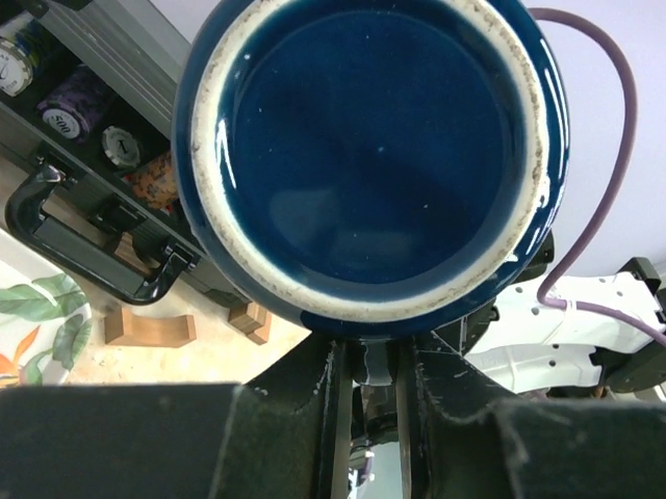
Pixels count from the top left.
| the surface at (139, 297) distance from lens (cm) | 40.6 |
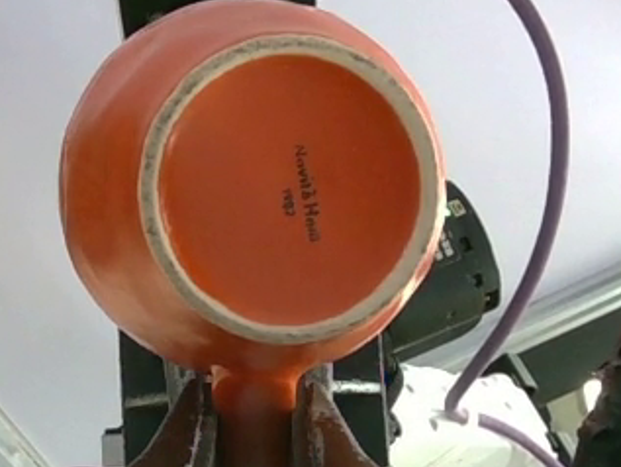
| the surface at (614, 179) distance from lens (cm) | 87.5 |
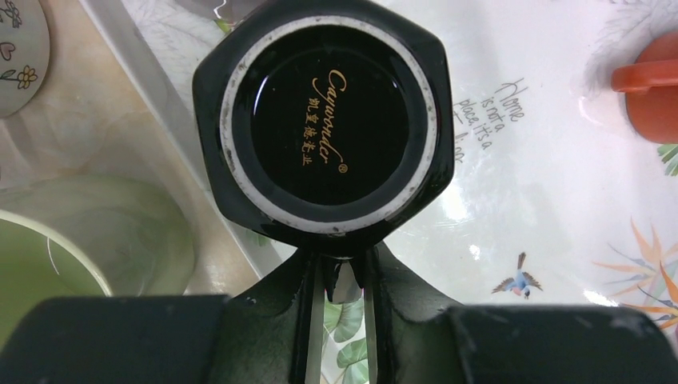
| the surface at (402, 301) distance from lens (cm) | 7.4 |
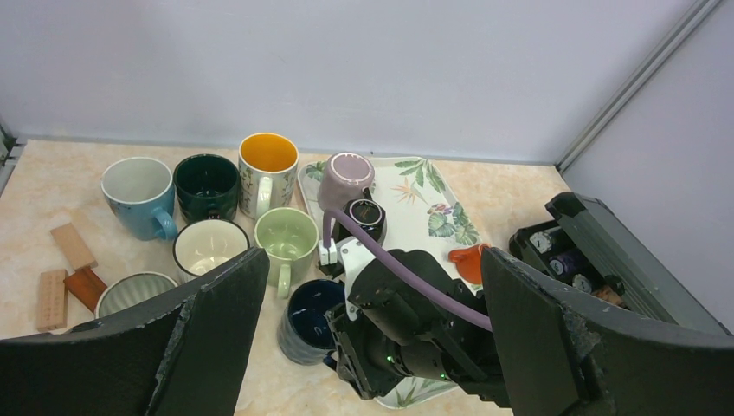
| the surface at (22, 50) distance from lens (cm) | 52.2 |
